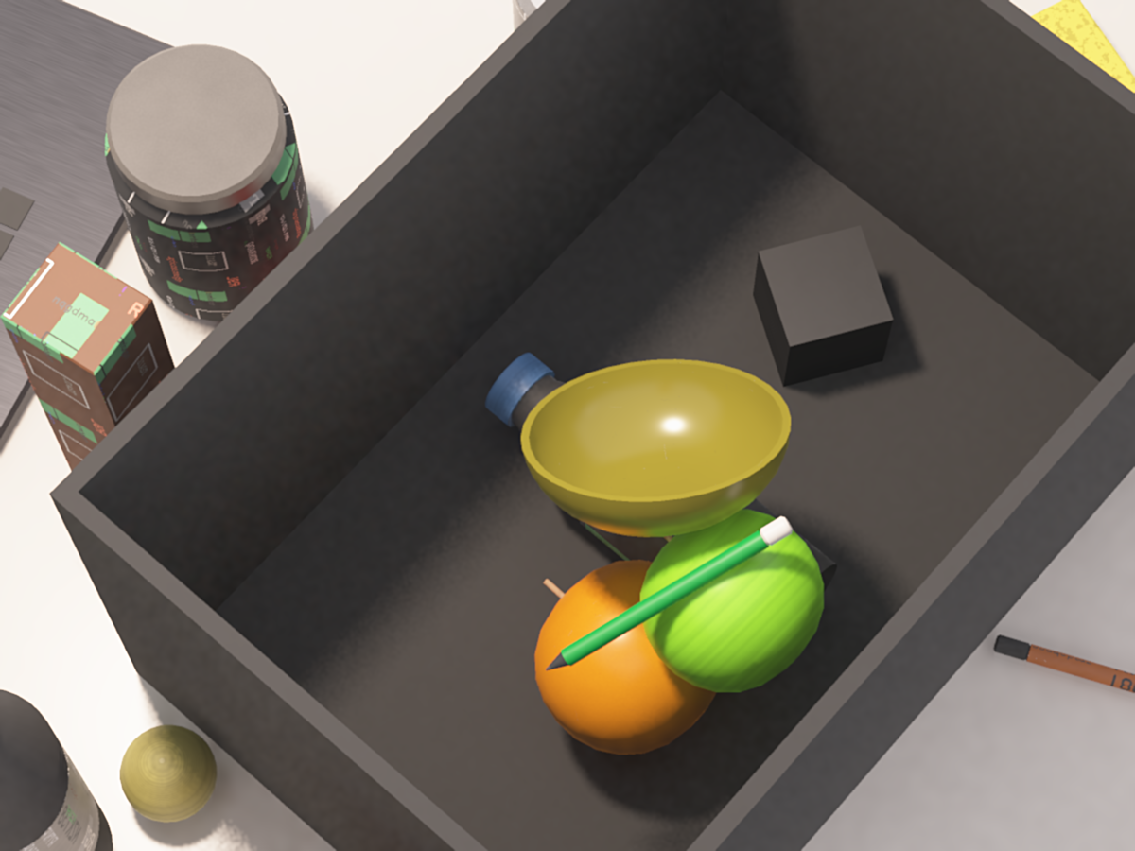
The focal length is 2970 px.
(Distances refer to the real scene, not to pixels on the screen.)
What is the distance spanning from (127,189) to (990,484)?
388mm

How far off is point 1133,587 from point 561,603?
25.6cm

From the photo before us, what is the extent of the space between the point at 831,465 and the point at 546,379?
5.17 inches

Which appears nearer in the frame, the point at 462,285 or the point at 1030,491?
the point at 1030,491

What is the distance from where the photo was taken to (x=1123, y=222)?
1171 millimetres

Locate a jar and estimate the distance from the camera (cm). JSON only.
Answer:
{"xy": [206, 176], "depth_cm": 120.3}

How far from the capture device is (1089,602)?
4.143 feet

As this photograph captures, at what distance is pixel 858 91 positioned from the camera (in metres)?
1.251

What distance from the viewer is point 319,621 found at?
1.258 m

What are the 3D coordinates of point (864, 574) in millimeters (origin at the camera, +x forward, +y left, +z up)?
(1265, -126, -64)

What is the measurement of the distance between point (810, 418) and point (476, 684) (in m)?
0.187

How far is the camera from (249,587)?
1.264 metres

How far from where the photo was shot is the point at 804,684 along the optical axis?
4.092 feet

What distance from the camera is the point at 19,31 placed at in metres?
1.352

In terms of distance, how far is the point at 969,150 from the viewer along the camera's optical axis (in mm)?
1220

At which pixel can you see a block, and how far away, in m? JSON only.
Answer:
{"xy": [822, 305], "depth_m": 1.261}

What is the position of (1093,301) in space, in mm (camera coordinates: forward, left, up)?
(1242, -220, 52)

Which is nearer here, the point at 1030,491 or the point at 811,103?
the point at 1030,491

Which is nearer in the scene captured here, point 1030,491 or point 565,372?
point 1030,491
